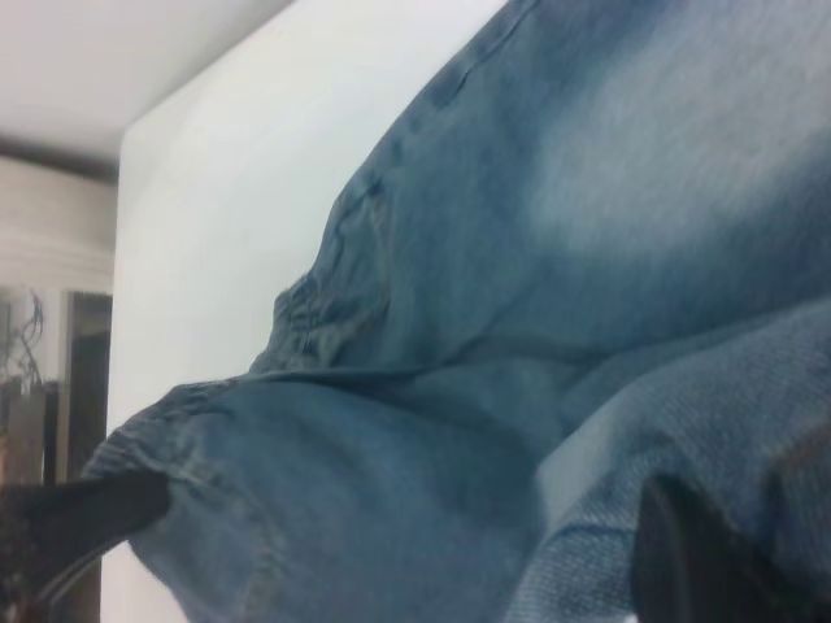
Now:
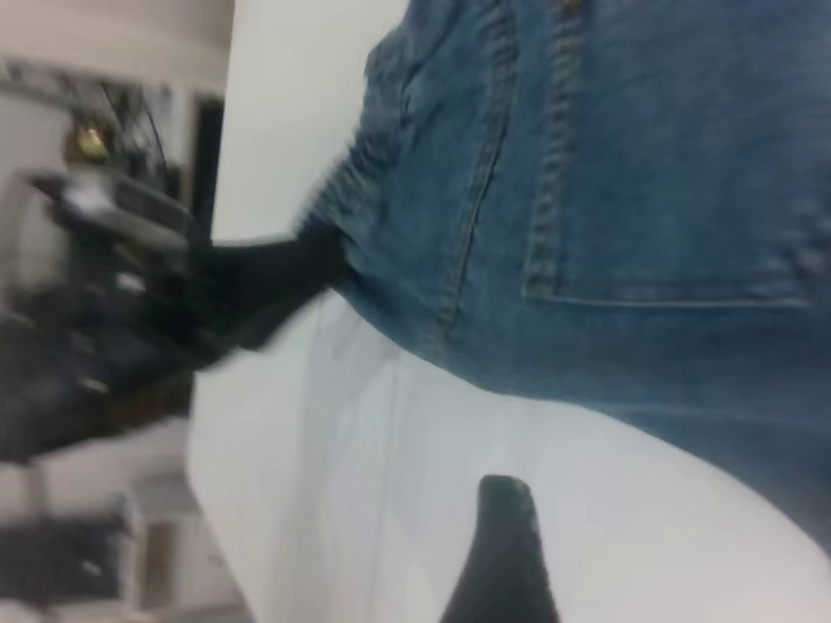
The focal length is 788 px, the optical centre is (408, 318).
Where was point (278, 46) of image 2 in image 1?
[159, 225]
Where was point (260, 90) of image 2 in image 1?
[146, 262]
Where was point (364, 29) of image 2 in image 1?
[228, 192]
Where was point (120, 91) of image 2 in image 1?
out of view
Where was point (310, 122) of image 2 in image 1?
[193, 270]
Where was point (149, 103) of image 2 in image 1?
[21, 327]
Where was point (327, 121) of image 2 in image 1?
[207, 264]
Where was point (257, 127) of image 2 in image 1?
[146, 291]
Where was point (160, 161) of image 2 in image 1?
[35, 380]
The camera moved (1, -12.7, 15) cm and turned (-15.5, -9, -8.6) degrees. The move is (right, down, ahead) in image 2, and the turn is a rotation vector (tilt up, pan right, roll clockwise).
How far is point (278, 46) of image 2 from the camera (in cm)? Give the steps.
In image 1: (159, 225)
Lens distortion: small
Corrected for the turn = (159, 225) rotated by (15.5, 9, 8.6) degrees = (310, -26)
Parallax in y = -26 - 46 = -72 px
Pixels from centre = -26 - 318 = -344 px
Depth = (focal length × move down - pixels from centre × move ahead) / parallax = (788 × (-12.7) - (-344) × 15) / (-72) = (-10007.6 - (-5160)) / (-72) = -4847.6 / (-72) = 67.3 cm
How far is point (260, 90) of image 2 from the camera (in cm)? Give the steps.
In image 1: (146, 262)
Lens distortion: small
Corrected for the turn = (146, 262) rotated by (15.5, 9, 8.6) degrees = (294, 14)
Parallax in y = 14 - 90 = -76 px
Pixels from centre = 14 - 318 = -304 px
Depth = (focal length × move down - pixels from centre × move ahead) / parallax = (788 × (-12.7) - (-304) × 15) / (-76) = (-10007.6 - (-4560)) / (-76) = -5447.6 / (-76) = 71.7 cm
